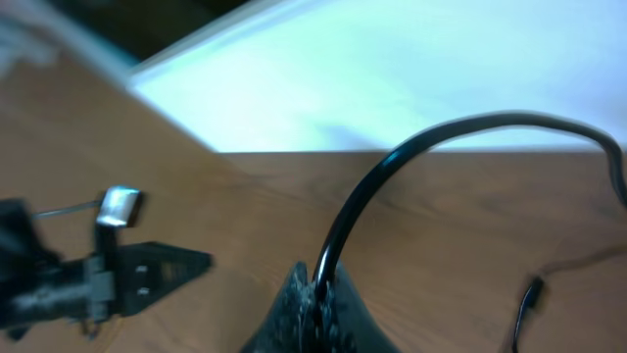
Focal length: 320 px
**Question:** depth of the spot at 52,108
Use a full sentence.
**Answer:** In this image, the depth of the spot at 52,108 is roughly 868 mm.

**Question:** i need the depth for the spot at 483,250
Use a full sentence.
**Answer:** The distance from the camera to the spot at 483,250 is 480 mm.

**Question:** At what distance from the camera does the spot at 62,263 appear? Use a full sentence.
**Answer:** The distance from the camera to the spot at 62,263 is 318 mm.

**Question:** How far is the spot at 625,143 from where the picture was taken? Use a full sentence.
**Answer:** Seen from the camera, the spot at 625,143 lies at a depth of 431 mm.

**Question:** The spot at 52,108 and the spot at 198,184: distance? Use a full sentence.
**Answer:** Measured point to point, the spot at 52,108 and the spot at 198,184 are 464 mm apart.

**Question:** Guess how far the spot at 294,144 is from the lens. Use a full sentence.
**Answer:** The spot at 294,144 lies at roughly 850 mm from the camera.

